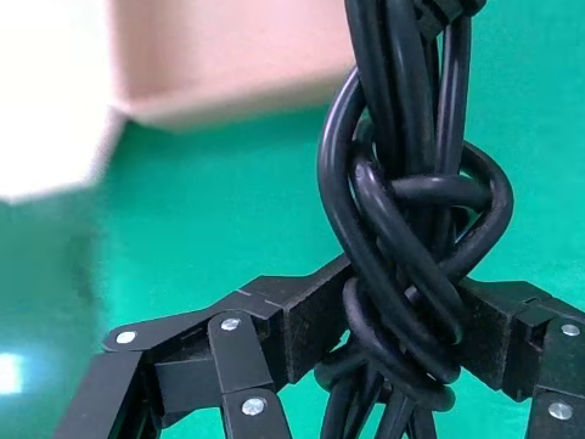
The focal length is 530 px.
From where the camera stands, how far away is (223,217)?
1.239 feet

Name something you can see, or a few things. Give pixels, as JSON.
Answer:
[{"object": "power cord", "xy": [410, 253]}]

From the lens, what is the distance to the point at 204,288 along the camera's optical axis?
383 millimetres

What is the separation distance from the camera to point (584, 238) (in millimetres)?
310

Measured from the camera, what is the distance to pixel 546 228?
317 millimetres

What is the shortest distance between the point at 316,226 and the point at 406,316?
0.228m

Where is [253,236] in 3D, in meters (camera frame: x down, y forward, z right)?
(0.012, 0.369, -0.026)

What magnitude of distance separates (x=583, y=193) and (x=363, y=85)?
249 mm

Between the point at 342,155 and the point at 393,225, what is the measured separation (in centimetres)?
2.1

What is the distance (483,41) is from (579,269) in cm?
15.7

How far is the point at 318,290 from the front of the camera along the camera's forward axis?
13.4cm

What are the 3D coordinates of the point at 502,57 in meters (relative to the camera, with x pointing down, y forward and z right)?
(-0.103, 0.329, 0.134)

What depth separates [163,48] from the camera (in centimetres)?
37.5

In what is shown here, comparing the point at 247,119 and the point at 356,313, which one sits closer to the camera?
the point at 356,313

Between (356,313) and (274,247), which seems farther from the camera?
(274,247)

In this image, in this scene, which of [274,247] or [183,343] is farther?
[274,247]

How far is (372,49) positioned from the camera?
120mm

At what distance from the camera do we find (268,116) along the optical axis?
36.7cm
